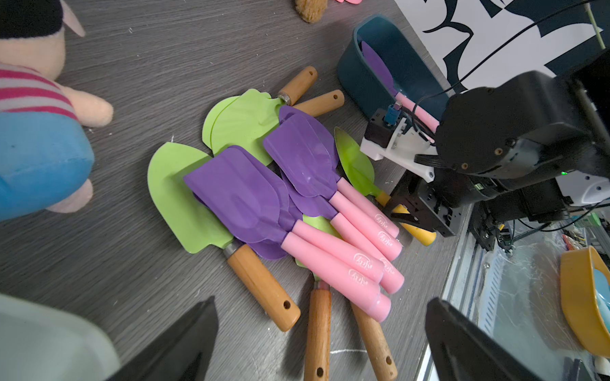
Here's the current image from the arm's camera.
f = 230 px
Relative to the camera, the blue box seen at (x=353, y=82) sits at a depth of 34.8cm.
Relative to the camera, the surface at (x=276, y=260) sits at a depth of 22.9cm.
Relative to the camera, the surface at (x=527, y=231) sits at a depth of 51.2cm.
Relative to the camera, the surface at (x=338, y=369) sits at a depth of 23.8cm.
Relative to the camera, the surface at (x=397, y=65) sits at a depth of 43.5cm.
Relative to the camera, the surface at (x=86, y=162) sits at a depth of 16.0cm.
